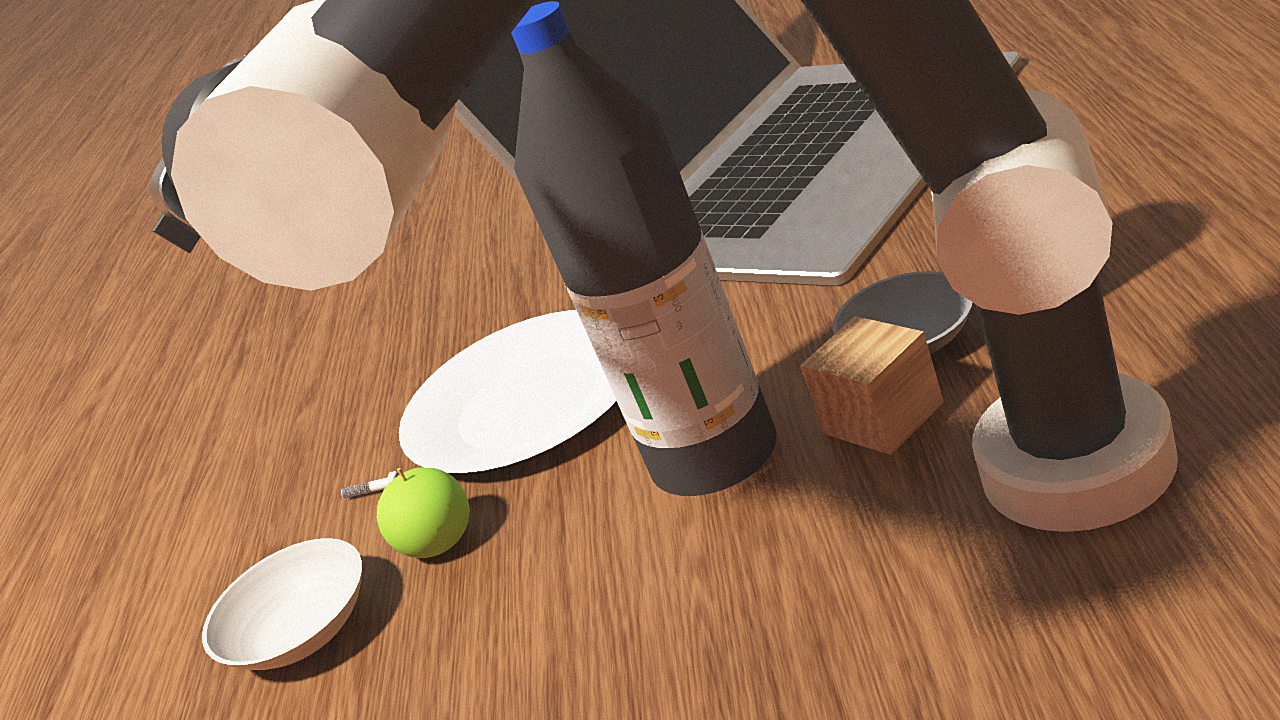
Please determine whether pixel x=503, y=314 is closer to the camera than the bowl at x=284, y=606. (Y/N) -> N
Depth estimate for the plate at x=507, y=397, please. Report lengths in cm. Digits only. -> 103.0
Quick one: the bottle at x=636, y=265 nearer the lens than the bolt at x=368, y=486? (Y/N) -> Y
